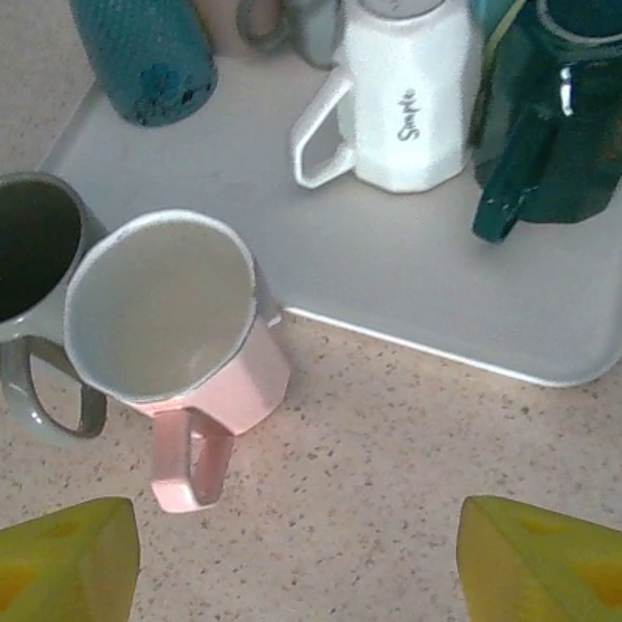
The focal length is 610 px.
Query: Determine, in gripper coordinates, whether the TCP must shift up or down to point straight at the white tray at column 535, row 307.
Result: Go down.
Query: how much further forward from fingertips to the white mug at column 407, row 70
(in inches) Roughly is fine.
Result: 10 inches in the pointing direction.
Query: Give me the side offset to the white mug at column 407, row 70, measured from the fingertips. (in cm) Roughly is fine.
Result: That's 5 centimeters right.
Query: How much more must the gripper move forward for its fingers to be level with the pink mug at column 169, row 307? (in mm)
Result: The pink mug at column 169, row 307: 190 millimeters.
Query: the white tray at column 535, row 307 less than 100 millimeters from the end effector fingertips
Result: No.
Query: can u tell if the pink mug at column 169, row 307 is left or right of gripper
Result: It's left for the pink mug at column 169, row 307.
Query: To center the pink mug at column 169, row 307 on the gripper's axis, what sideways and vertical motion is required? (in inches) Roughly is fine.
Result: Move 2 inches left and 2 inches down.
